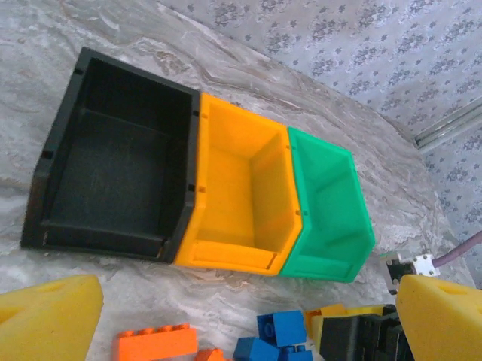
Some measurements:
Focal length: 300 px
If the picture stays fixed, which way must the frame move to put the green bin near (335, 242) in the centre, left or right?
right
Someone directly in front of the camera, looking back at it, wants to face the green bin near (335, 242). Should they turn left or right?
left
